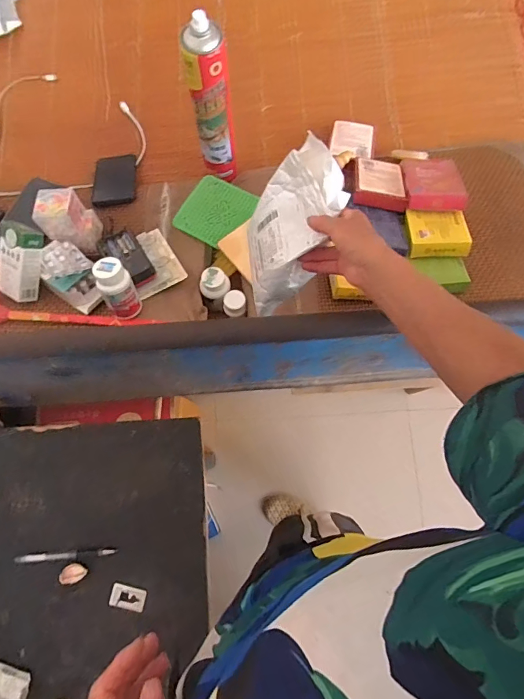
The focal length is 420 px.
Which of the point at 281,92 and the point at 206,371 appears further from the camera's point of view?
the point at 281,92

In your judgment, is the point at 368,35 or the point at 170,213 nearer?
the point at 170,213

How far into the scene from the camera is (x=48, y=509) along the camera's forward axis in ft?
1.952

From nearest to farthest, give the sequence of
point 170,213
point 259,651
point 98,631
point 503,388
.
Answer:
point 259,651, point 503,388, point 98,631, point 170,213

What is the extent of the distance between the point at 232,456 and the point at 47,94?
103.2 cm

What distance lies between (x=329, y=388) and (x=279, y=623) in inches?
22.97

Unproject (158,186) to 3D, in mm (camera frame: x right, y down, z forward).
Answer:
(-201, -318, 823)

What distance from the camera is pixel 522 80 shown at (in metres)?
0.907

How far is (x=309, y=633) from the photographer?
0.803ft

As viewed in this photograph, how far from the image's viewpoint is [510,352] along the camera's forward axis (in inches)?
14.53

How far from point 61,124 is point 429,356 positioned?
924 millimetres

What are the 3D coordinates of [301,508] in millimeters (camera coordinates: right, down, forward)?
(118, 471, 1255)

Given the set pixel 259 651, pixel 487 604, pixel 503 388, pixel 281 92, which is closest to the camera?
pixel 487 604

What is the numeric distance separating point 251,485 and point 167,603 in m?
0.735

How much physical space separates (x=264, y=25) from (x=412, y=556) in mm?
1117

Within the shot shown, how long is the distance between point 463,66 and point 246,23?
0.497 meters

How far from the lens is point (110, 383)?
69.2 cm

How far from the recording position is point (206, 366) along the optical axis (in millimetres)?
661

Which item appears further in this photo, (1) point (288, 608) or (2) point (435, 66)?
(2) point (435, 66)

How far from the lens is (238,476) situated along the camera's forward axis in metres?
1.289

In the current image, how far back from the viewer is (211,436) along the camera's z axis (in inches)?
50.82

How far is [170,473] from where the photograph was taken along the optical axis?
59.8 centimetres

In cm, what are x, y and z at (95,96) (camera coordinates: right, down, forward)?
(-36.5, -55.6, 93.0)
